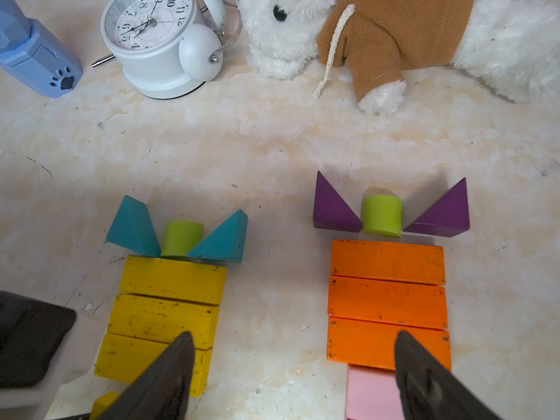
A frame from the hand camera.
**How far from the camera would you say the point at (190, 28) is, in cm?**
approximately 24.9cm

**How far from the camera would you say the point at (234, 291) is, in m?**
approximately 0.230m

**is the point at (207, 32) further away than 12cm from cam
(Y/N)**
Y

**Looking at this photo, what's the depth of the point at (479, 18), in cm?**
approximately 20.1cm

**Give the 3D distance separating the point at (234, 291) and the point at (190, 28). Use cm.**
approximately 24.0cm

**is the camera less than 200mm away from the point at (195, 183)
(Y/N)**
N

